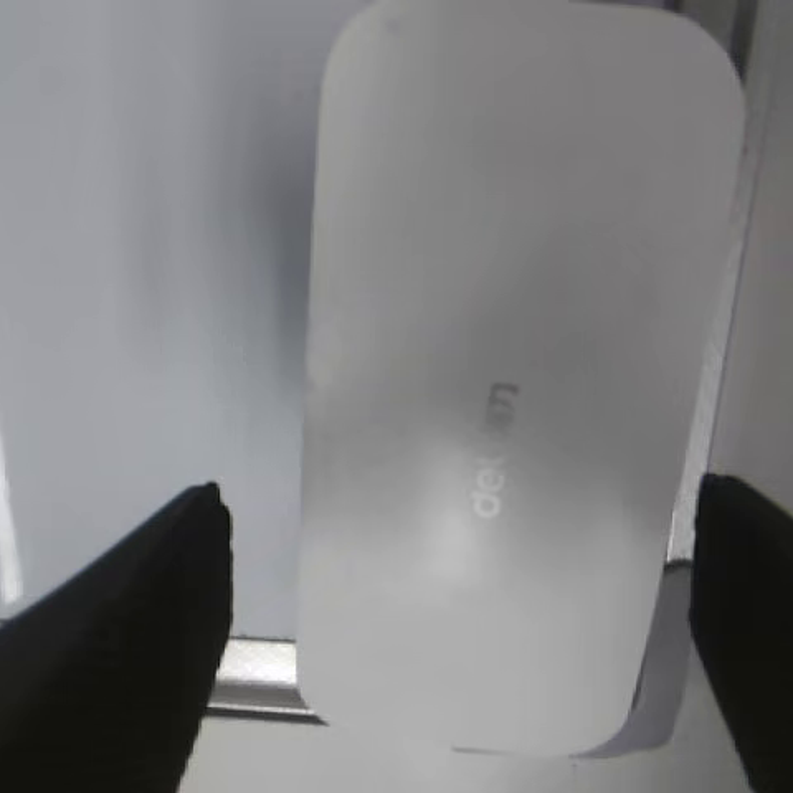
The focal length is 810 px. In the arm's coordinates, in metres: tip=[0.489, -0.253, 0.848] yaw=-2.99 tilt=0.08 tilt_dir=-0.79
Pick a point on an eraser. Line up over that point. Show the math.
Eraser: at (512, 380)
Spot straight below the gripper: (461, 473)
Error right in the image ≈ 0.009 m
Error up in the image ≈ 0.017 m
Image right, in the arm's axes = (cos(yaw), sin(yaw)) = (cos(-2.99), sin(-2.99)) = (-0.989, -0.151)
Image up, in the arm's axes = (-sin(yaw), cos(yaw)) = (0.151, -0.989)
Move = error right × image right + error up × image up = 0.009 × (-0.989, -0.151) + 0.017 × (0.151, -0.989) = (-0.006, -0.018) m
New position = tip + move = (0.489, -0.253) + (-0.006, -0.018) = (0.483, -0.271) m
Length of the move = √((-0.006)² + (-0.018)²) = 0.019 m
Lined up before the move (within 0.02 m)? 0.019 < 0.02, so yes
